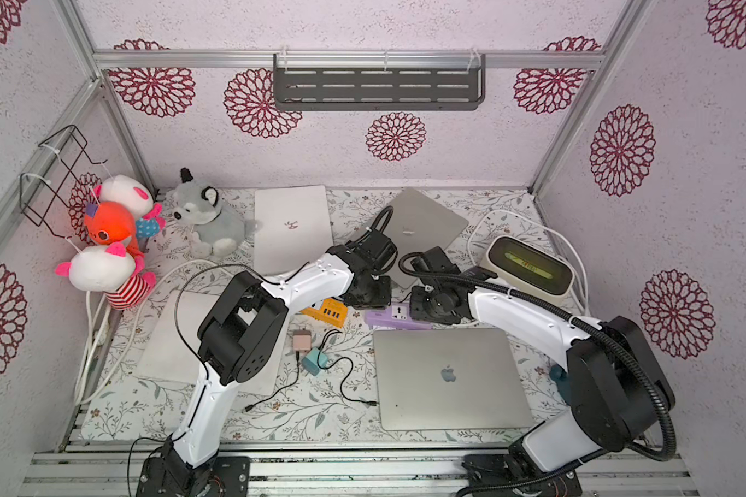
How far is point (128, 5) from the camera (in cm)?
86.0
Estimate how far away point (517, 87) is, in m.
1.03
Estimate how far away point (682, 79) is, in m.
0.77
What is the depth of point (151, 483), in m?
0.74
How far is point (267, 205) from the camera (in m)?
1.20
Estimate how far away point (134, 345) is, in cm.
92.5
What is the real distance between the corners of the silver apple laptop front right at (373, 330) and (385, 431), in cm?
21.6
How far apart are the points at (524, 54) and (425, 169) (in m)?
0.40
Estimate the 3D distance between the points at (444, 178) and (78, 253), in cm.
99.1
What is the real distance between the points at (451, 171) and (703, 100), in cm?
59.8
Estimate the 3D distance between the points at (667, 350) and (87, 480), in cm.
116.0
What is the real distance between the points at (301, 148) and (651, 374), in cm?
92.1
